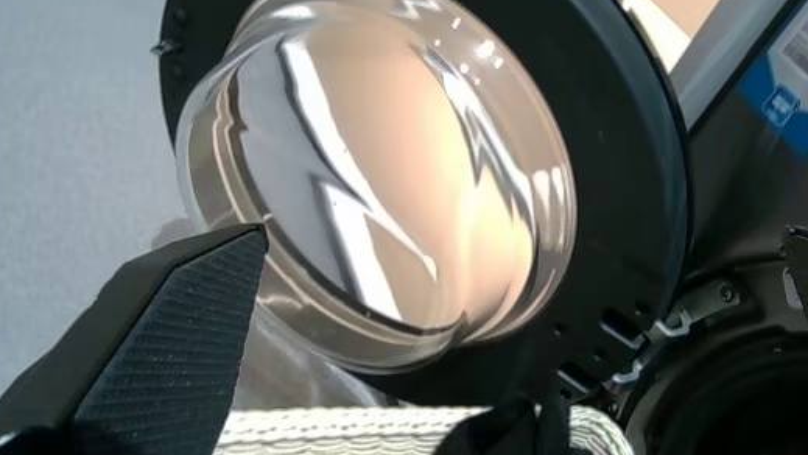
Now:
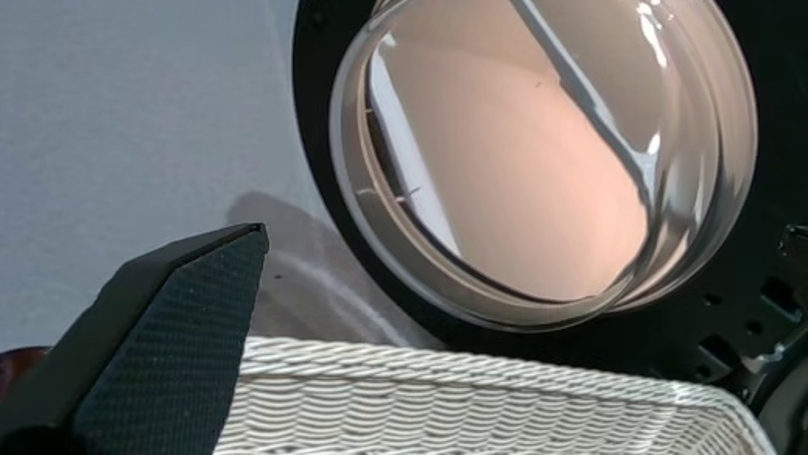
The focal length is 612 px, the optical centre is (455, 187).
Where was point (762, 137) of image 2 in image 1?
[579, 182]
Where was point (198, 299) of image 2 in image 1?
on the gripper
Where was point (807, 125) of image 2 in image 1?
[616, 170]
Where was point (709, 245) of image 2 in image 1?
[548, 281]
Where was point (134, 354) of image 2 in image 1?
on the gripper
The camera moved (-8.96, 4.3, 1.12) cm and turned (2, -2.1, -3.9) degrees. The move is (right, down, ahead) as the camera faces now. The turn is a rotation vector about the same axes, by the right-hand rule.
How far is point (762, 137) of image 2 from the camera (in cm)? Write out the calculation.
Same point in image 1: (579, 182)
Lens distortion: small
Without the rotation = (579, 182) rotated by (-2, 2.1, 3.9) degrees = (602, 213)
Disparity in x = 602 − 762 = -160 px
Pixels from centre = 602 − 455 = 147 px
Depth = (focal length × move right − pixels from centre × move ahead) ÷ disparity = (612 × (-8.96) − 147 × 1.12) ÷ (-160) = (-5483.52 − 164.64) ÷ (-160) = -5648.16 ÷ (-160) = 35.3 cm
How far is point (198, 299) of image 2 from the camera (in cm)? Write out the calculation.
Same point in image 1: it moves with the camera, so can't triangulate
Estimated depth ≈ 8.7 cm
